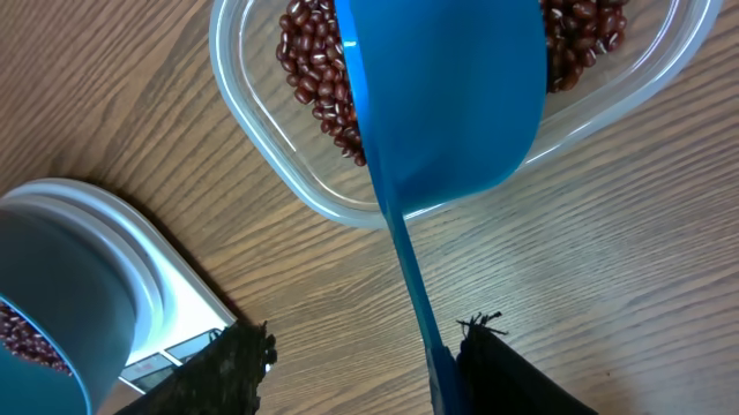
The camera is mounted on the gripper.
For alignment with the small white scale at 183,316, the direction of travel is left.
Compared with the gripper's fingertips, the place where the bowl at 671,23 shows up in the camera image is higher.
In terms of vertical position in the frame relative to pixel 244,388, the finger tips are further up.
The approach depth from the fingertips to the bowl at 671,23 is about 57 millimeters.
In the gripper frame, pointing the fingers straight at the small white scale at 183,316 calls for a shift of 142 millimeters to the left and 126 millimeters down.
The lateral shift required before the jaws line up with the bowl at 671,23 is 94 millimeters to the right.
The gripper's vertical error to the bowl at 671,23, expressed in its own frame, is 75 millimeters up.
